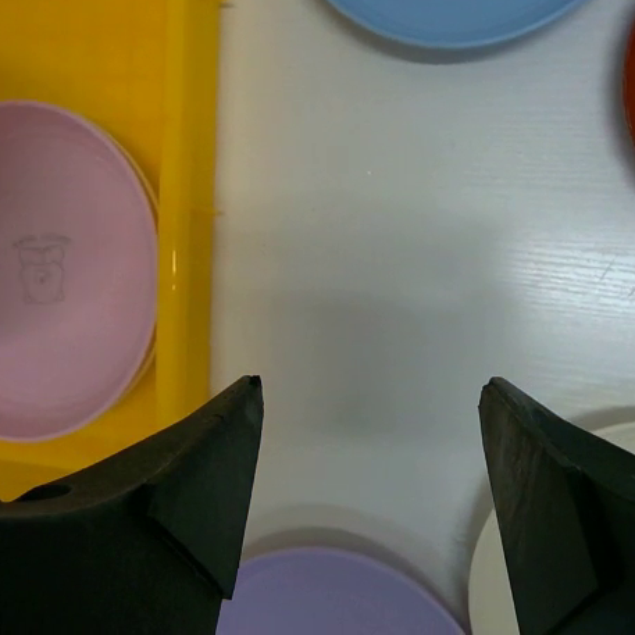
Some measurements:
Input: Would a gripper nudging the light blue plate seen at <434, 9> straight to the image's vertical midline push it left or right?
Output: left
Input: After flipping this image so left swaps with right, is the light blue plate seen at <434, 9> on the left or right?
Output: left
